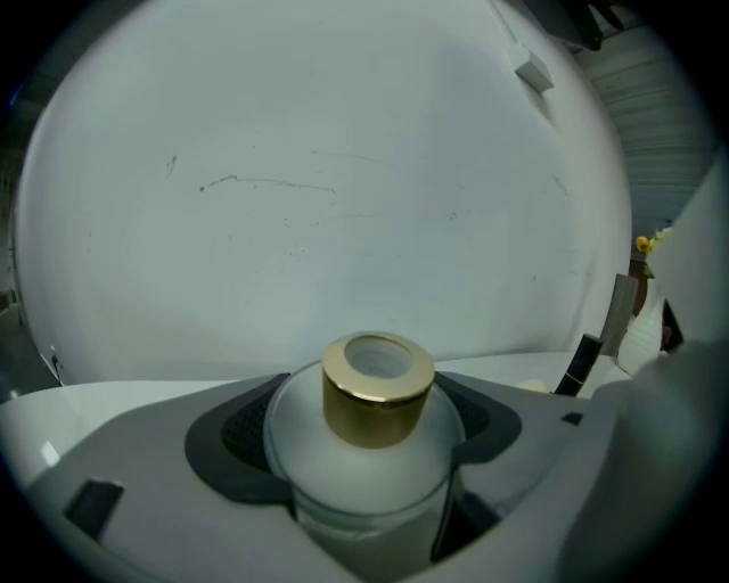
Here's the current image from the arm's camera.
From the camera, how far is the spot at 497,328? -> The spot at 497,328 sits about 21.9 cm away.
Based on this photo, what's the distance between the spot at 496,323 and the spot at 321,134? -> roughly 31.3 cm
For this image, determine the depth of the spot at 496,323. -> Depth: 21.6 cm.
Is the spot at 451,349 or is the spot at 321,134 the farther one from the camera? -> the spot at 451,349
